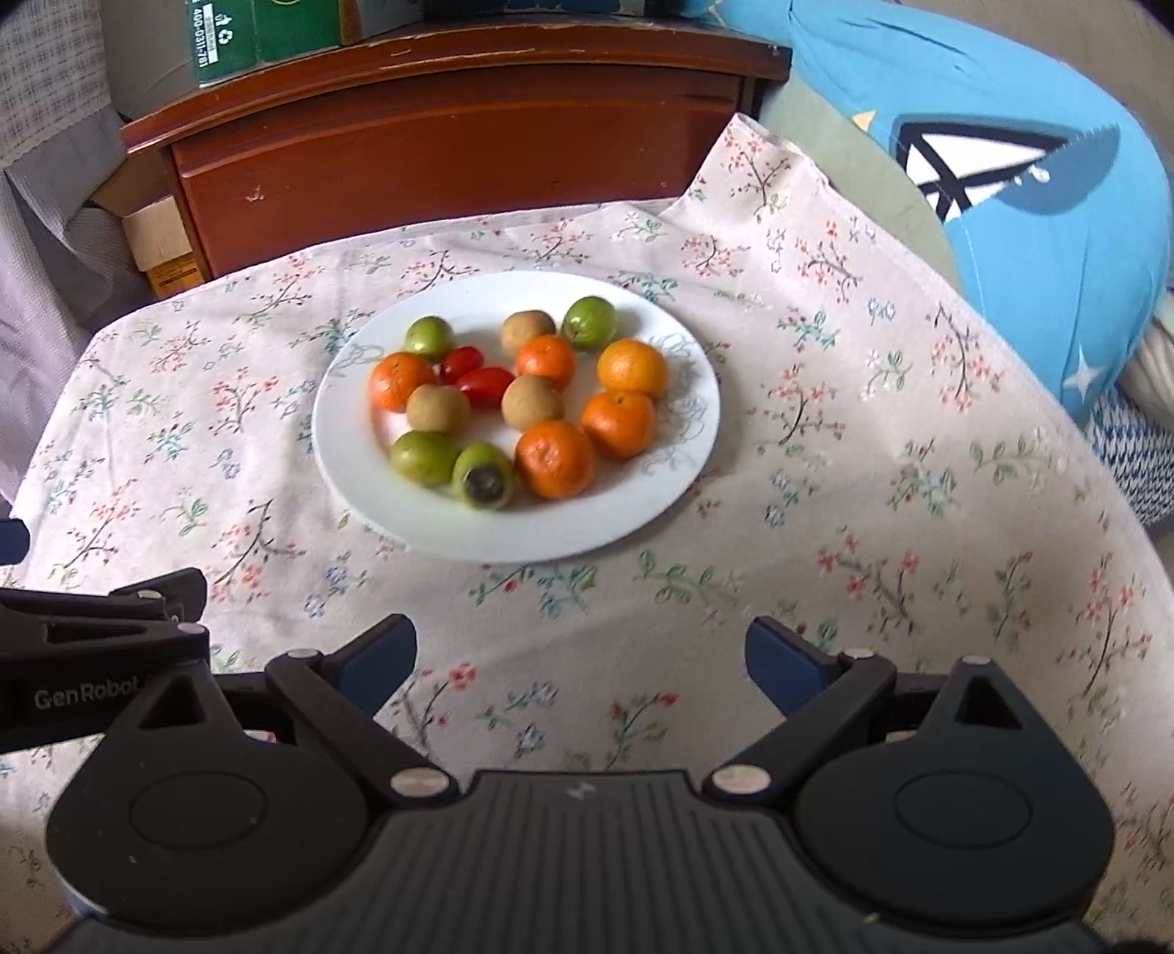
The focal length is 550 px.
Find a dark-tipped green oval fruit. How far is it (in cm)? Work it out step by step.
Location: (483, 475)
Edges: (475, 508), (494, 446)
Span in pixels = √((494 - 475)² + (508 - 446)²) = 65 px
Actual span ≈ 2.5 cm
Distance from the camera = focal length · actual span / span in pixels = 550 · 2.5 / 65 = 21.2 cm
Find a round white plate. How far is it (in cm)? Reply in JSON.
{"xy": [352, 435], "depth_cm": 24.8}
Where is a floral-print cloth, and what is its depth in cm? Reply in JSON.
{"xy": [894, 492], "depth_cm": 24.7}
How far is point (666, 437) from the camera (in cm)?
25.2
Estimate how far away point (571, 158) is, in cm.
35.3
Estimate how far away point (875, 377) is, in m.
0.279
